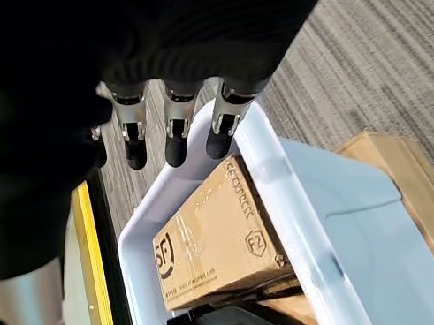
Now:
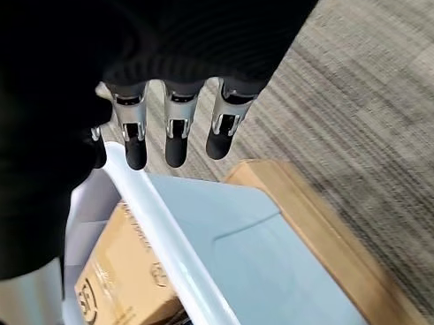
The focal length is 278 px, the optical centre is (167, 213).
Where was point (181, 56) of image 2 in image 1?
on the gripper
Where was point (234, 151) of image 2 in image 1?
[345, 123]
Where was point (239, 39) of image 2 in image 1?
on the gripper
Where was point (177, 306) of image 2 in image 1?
[262, 279]
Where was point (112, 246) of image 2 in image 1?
[203, 206]
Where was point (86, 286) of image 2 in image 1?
[165, 241]
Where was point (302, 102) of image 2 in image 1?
out of view
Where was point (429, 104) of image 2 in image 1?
out of view
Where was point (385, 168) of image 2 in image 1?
out of view
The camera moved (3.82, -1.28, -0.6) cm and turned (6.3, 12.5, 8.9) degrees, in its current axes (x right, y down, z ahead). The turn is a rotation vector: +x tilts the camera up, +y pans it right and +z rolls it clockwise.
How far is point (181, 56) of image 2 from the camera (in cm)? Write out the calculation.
In image 1: it moves with the camera, so can't triangulate
Depth ~ 6.7 cm
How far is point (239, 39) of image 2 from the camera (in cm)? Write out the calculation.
In image 1: it moves with the camera, so can't triangulate
Depth ~ 6.6 cm
